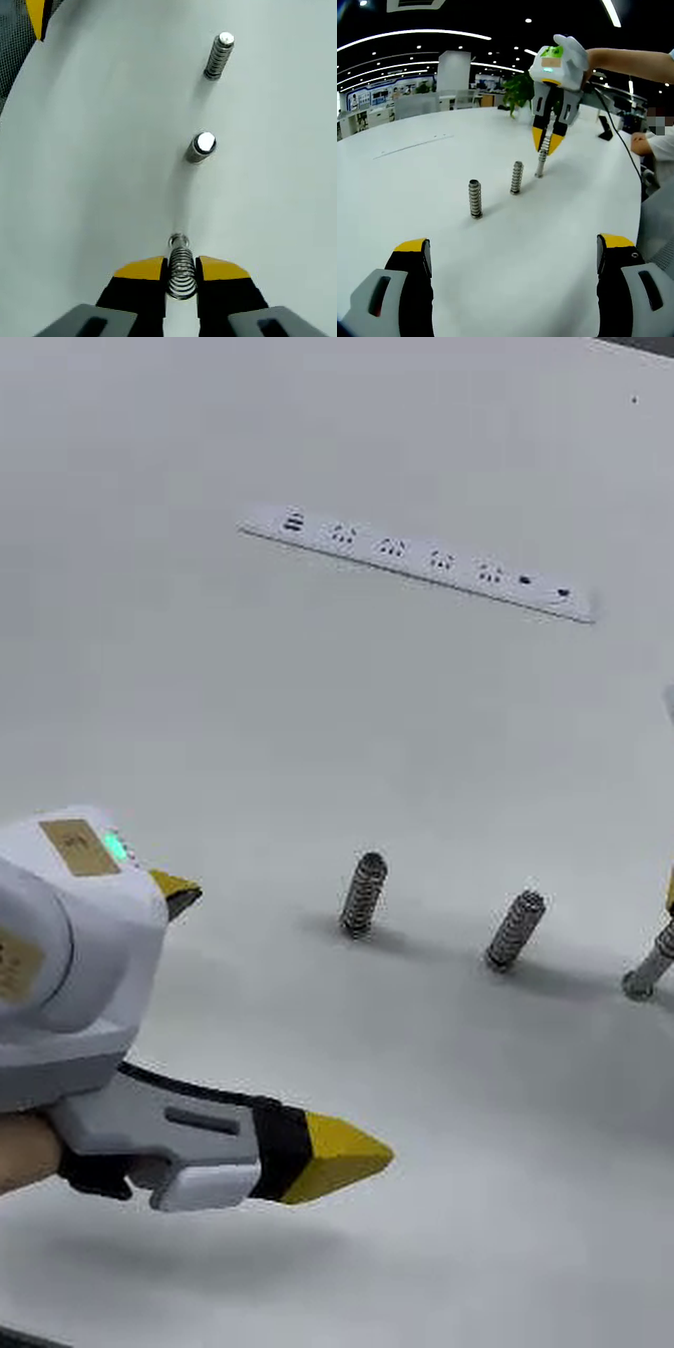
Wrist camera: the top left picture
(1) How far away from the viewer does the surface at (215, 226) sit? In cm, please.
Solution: 18.0
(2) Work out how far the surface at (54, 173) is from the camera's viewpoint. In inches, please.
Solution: 7.3
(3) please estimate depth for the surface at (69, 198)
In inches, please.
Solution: 7.2
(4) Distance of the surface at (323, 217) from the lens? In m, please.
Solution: 0.179
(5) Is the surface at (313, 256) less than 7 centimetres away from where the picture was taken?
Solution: no
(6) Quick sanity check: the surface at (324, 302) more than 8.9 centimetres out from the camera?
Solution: yes
